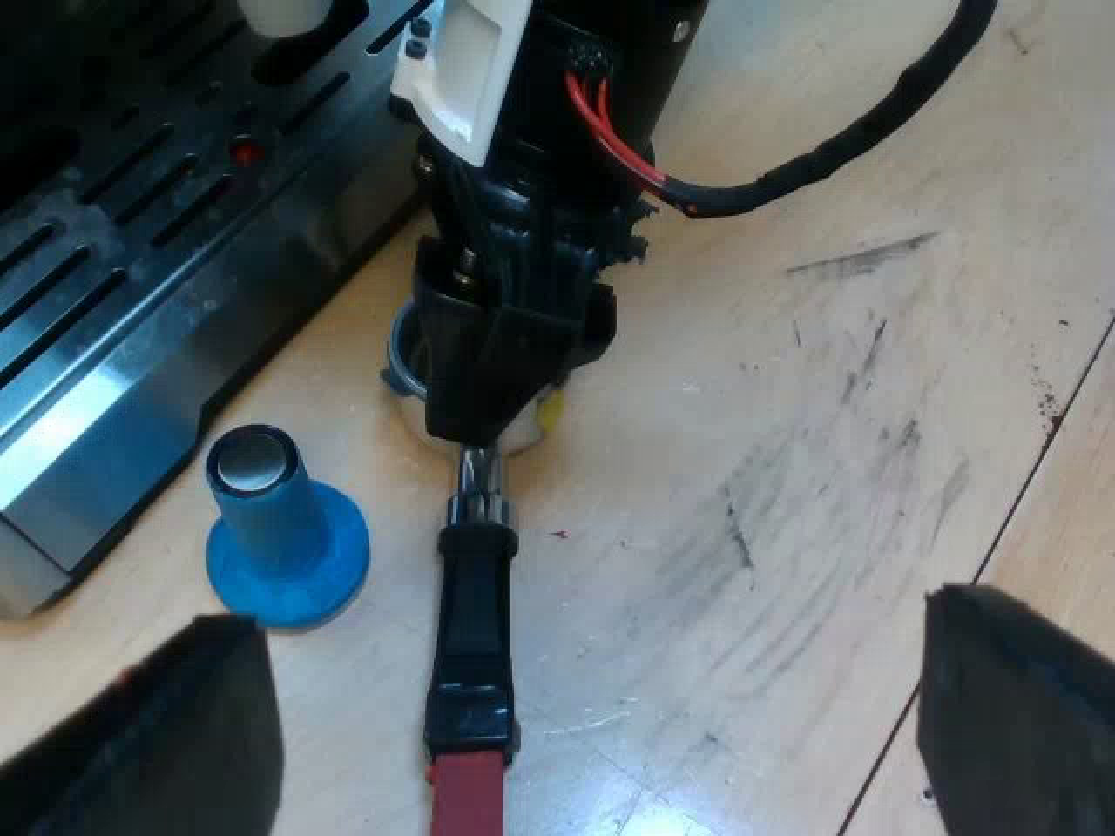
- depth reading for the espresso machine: 334mm
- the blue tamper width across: 48mm
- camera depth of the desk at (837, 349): 404mm
